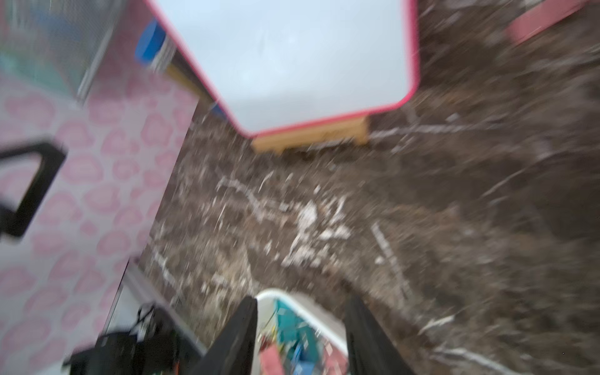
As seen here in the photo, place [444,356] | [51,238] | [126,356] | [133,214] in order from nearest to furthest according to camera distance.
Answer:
1. [444,356]
2. [126,356]
3. [51,238]
4. [133,214]

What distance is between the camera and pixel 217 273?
412 millimetres

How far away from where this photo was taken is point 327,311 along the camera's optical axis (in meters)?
0.285

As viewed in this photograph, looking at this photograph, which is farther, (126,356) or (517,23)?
(126,356)

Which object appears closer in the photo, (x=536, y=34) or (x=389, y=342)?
(x=389, y=342)

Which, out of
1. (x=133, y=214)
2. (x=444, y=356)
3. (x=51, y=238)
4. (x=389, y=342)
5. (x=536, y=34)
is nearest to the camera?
(x=389, y=342)

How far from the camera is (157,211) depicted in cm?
64.0

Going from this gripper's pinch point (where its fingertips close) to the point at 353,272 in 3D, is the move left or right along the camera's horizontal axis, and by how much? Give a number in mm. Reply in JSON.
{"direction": "right", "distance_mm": 73}

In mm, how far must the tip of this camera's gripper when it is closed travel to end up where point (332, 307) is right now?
217

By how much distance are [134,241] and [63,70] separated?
416 mm

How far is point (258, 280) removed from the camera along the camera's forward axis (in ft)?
1.167

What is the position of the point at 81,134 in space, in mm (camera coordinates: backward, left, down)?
(-487, 502, -117)

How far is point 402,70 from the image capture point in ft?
0.728

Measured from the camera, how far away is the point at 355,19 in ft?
0.679

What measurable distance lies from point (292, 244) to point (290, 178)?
0.349 ft

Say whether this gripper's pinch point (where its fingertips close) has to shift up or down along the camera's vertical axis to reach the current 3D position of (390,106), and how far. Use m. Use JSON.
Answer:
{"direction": "up", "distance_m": 0.143}

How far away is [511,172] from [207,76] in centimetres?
39.8

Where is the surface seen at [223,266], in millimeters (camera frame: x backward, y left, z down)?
(-407, 143, 141)

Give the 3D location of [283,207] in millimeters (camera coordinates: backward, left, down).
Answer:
(-367, 24, 31)

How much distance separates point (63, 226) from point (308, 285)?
0.599m

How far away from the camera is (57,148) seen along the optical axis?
0.154 m

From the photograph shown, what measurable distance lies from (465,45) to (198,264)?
0.566 m

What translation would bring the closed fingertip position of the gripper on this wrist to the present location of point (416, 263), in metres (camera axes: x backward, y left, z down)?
(-0.151, -0.138, 0.032)

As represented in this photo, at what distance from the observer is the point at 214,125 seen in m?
0.548

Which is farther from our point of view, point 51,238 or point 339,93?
point 51,238

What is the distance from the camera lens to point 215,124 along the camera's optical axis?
1.794ft

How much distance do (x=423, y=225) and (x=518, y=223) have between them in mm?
83
